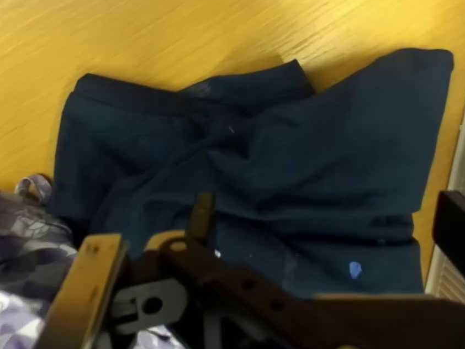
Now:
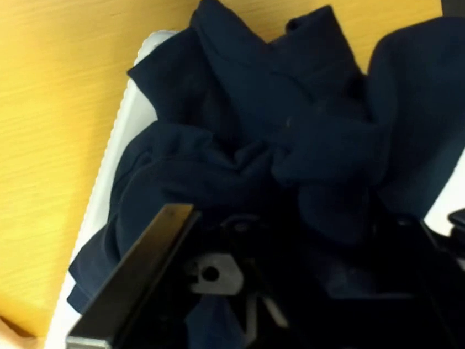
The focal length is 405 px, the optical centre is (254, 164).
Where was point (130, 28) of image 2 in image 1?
out of view
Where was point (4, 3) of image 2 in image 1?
out of view
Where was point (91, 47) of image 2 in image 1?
out of view
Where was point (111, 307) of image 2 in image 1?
on the gripper
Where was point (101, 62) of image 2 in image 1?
out of view
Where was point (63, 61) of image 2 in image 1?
out of view
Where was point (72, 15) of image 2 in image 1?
out of view
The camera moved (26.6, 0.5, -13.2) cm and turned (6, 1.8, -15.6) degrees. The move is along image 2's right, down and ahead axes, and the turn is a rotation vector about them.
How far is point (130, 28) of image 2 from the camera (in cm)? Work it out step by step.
In image 1: out of view, so can't triangulate
Depth ≈ 36.0 cm
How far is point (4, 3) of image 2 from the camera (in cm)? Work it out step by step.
In image 1: out of view, so can't triangulate
Depth ≈ 34.7 cm
